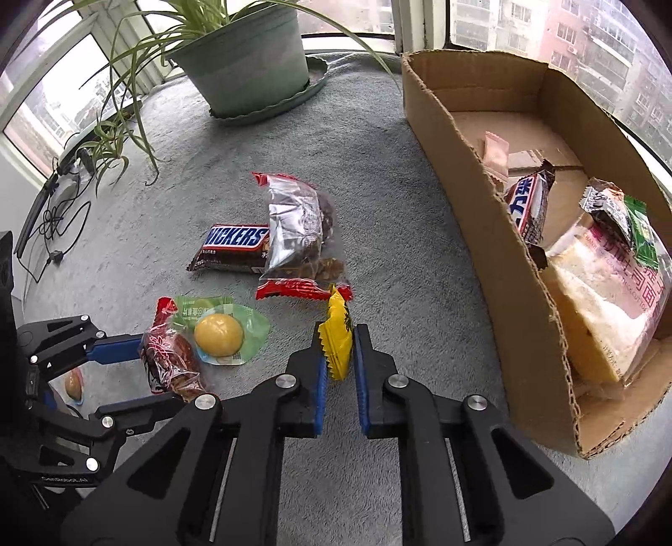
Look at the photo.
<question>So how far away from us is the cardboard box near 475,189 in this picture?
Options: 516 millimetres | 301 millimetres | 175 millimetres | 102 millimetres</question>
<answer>102 millimetres</answer>
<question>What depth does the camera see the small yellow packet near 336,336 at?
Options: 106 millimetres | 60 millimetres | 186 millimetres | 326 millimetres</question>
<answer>106 millimetres</answer>
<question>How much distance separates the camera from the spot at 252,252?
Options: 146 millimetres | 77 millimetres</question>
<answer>146 millimetres</answer>
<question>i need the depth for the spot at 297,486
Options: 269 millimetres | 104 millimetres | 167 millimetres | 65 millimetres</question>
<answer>104 millimetres</answer>
